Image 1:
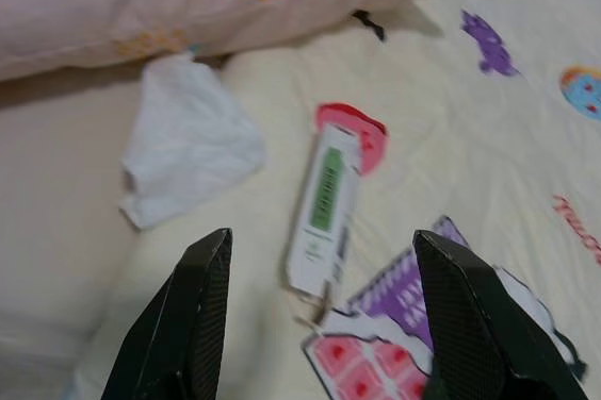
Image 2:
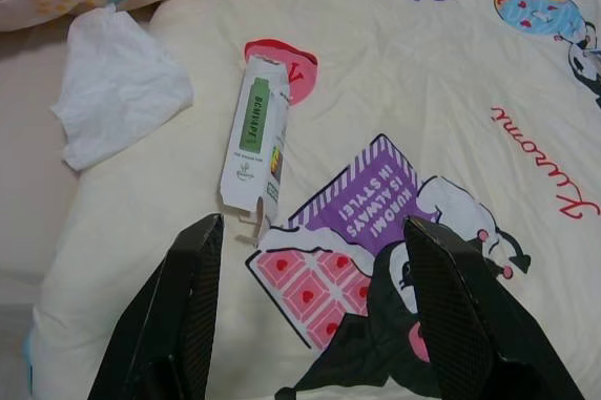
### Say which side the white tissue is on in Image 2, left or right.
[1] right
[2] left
[2] left

